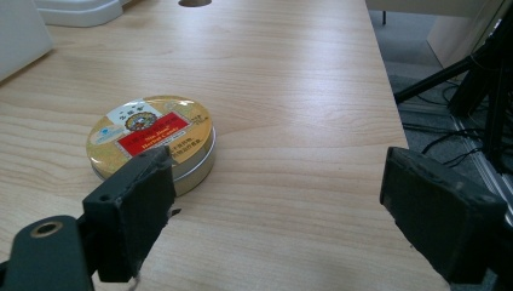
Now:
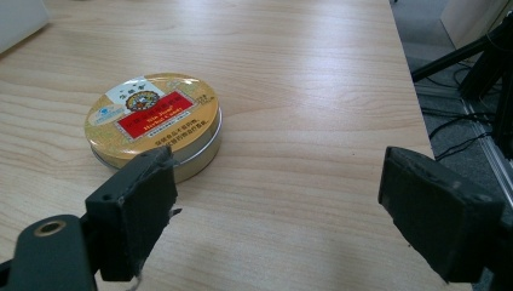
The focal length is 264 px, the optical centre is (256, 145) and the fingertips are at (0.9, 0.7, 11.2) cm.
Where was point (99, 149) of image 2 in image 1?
[100, 167]
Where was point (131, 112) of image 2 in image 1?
[130, 131]
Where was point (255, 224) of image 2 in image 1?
[247, 236]
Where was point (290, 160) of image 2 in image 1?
[280, 175]
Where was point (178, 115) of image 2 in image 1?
[174, 135]
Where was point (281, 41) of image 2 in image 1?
[272, 64]
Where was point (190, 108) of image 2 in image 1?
[186, 128]
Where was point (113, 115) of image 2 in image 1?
[113, 135]
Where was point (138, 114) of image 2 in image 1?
[137, 134]
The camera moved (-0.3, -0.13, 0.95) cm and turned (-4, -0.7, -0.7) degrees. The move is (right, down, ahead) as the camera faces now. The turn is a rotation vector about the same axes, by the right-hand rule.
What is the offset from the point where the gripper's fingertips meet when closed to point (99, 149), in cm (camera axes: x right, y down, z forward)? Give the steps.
Match in image 1: (100, 167)
Lens distortion: small
Corrected for the turn = (100, 167) rotated by (4, 0.7, 0.7) degrees = (105, 147)
Shift in x = 105 - 99 = 6 px, too small to triangulate
Depth ≈ 12.3 cm
Right of the camera = (x - centre x) * depth / focal length = (99 - 256) * 12.3 / 264 = -7.3 cm
Down from the camera = (y - centre y) * depth / focal length = (149 - 145) * 12.3 / 264 = 0.2 cm
From the fingertips = (right, down, depth) - fingertips = (-7.3, 0.2, 12.3) - (0.9, 0.7, 11.2) = (-8.2, -0.5, 1.1) cm
Would closing now pinch that exact spot? no
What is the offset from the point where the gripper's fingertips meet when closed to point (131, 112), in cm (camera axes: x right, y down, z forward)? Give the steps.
Match in image 1: (130, 131)
Lens distortion: small
Corrected for the turn = (130, 131) rotated by (4, 0.7, 0.7) degrees = (133, 111)
Shift in x = 133 - 131 = 2 px, too small to triangulate
Depth ≈ 14.0 cm
Right of the camera = (x - centre x) * depth / focal length = (131 - 256) * 14.0 / 264 = -6.6 cm
Down from the camera = (y - centre y) * depth / focal length = (112 - 145) * 14.0 / 264 = -1.8 cm
From the fingertips = (right, down, depth) - fingertips = (-6.6, -1.8, 14.0) - (0.9, 0.7, 11.2) = (-7.5, -2.5, 2.8) cm
Would closing now pinch that exact spot? no
